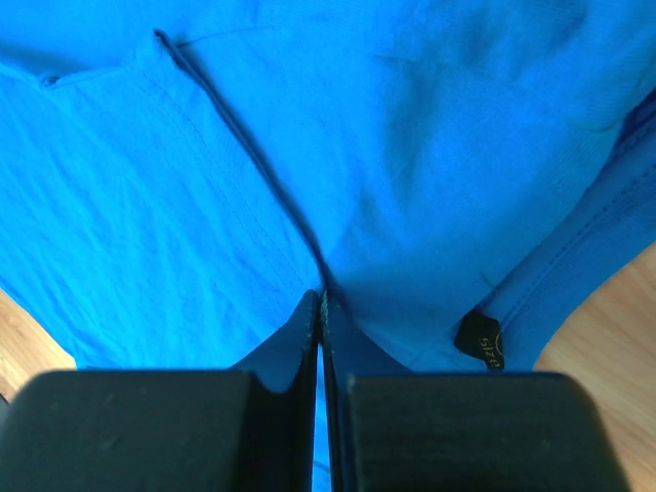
[request] When you look at this picture and think about how far things are from the camera, which would you say is nearer, the point at (650,109) or the point at (351,51)?
[reply] the point at (650,109)
[request] What depth does the camera see the blue cloth at (349,246) at? In m, please.
[reply] 0.133 m
[request] Find the real distance, not the image one, between the black size tag at (480,340) and the blue cloth at (349,246). In m, please.
[reply] 0.051 m
[request] Tell me how far into the scene the black size tag at (480,340) sits, measured from the camera. In m, please.
[reply] 0.123 m
